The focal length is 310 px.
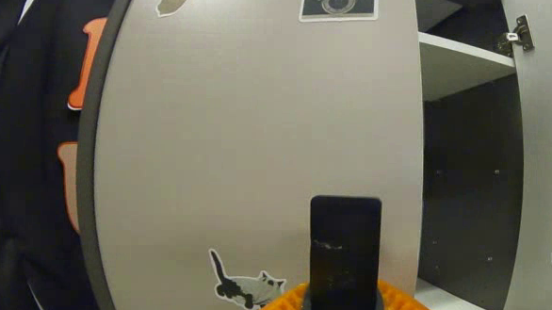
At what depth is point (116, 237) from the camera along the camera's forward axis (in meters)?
0.170

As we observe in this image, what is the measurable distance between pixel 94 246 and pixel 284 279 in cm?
12.6

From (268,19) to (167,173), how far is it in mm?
121

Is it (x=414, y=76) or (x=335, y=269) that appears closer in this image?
(x=335, y=269)

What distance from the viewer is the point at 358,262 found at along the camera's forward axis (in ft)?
0.385

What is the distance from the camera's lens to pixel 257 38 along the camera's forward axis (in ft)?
0.553

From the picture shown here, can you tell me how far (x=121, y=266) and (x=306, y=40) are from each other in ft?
0.660

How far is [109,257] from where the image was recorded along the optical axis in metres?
0.168

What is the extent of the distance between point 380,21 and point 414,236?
0.148m

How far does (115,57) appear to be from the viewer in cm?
17.0

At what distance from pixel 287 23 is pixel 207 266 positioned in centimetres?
17.4

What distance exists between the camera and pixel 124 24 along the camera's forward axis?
0.171m

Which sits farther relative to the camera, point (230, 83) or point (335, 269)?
point (230, 83)

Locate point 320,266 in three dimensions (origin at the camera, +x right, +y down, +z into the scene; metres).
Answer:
(0.017, 0.054, 0.120)

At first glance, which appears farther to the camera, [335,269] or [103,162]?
[103,162]

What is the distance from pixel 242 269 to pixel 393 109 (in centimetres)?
13.9

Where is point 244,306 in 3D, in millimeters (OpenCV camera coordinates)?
(-26, 111, 174)

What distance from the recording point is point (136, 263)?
17.0 cm

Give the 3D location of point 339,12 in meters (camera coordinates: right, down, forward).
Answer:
(0.036, -0.100, 0.164)

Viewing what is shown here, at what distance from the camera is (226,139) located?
6.58 inches

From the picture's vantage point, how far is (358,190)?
156 millimetres
